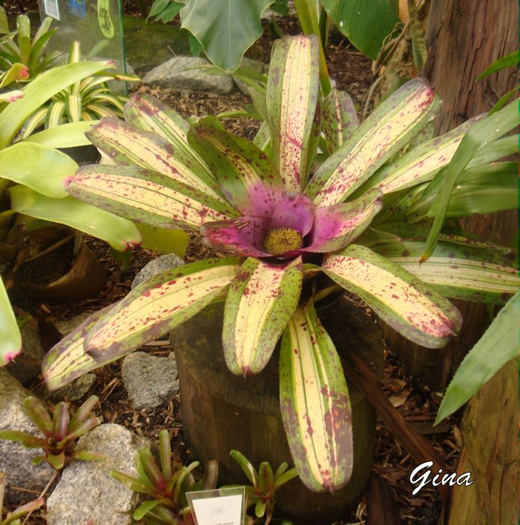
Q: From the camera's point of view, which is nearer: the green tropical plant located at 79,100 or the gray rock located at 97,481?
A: gray rock
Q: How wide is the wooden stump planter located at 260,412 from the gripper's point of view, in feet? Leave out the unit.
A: 1.1
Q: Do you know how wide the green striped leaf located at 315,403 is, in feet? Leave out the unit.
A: 0.3
